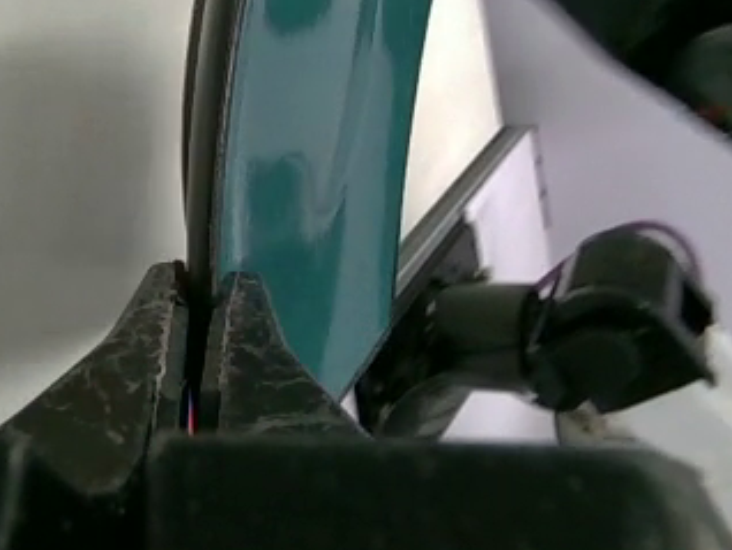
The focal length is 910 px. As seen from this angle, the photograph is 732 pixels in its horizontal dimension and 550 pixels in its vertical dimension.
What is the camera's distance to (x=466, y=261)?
610 millimetres

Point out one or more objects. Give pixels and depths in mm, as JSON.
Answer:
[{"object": "plate", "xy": [332, 19], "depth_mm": 162}]

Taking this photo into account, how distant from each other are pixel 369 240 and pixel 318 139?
0.199ft

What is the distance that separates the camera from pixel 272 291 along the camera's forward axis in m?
0.159

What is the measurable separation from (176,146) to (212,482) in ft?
1.009

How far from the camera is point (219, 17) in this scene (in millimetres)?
119

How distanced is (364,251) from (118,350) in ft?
0.419

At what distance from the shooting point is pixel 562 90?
0.749m

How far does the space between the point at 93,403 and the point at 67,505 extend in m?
0.046

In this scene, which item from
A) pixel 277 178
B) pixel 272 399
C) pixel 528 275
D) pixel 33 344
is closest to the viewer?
pixel 272 399

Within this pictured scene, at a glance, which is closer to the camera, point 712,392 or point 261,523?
point 261,523

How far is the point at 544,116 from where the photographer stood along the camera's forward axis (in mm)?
765

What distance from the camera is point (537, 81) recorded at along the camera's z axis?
75.2cm

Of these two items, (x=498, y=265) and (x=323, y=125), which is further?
(x=498, y=265)

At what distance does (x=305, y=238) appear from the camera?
173 mm

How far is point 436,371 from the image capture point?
52.5cm

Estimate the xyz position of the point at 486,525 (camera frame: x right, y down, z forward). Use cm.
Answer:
(0.4, 0.9, 3.4)

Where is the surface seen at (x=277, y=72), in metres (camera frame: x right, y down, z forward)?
(-0.014, -0.033, 0.143)
